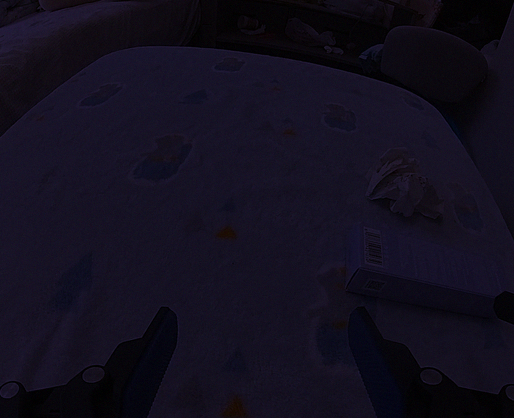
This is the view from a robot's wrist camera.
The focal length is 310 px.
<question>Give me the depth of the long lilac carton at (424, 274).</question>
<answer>Close to 193 millimetres.</answer>
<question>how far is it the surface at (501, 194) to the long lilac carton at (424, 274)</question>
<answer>About 728 millimetres, straight-line.</answer>
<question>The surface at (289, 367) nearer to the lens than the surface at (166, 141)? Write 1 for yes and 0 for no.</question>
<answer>1</answer>
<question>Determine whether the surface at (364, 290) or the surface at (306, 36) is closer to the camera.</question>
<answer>It's the surface at (364, 290).</answer>
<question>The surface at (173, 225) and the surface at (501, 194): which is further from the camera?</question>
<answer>The surface at (501, 194) is farther.</answer>
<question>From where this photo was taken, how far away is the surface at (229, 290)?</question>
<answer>Approximately 205 millimetres.</answer>
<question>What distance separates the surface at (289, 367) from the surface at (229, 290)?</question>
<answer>Roughly 65 millimetres in a straight line.</answer>
